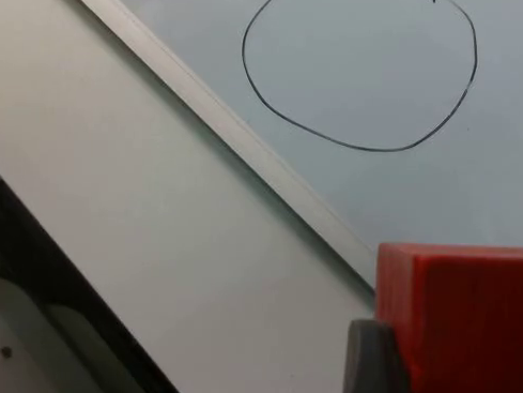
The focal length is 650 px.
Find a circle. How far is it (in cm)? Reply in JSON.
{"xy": [359, 58], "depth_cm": 39.3}
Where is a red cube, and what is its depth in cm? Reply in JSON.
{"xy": [504, 336], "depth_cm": 11.0}
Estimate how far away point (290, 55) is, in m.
0.397
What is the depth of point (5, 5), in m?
0.427
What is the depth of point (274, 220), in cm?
36.8
